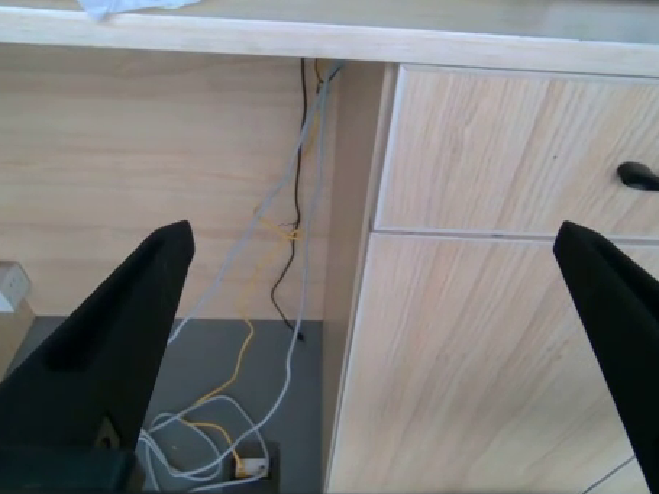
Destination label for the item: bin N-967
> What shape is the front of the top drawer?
A flat rectangle
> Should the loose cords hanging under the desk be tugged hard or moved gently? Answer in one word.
Gently
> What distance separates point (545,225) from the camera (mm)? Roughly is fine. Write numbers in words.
three hundred sixty-eight millimetres
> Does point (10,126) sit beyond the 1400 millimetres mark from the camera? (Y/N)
N
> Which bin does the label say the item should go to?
The label says the item should go to bin N-967.
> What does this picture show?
A robot gripper's two black fingers are in front of a light wood desk with a drawer unit on the right and white, yellow and black cables hanging down to a grey floor on the left.
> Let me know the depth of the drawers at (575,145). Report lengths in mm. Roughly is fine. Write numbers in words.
three hundred nine millimetres
